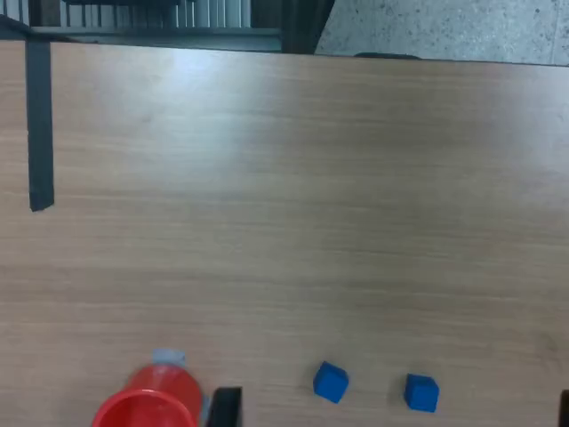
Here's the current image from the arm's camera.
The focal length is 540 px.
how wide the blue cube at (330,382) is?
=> 3.2 cm
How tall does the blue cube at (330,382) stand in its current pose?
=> 2.7 cm
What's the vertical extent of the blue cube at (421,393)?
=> 2.6 cm
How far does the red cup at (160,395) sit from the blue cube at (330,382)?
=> 15.8 cm
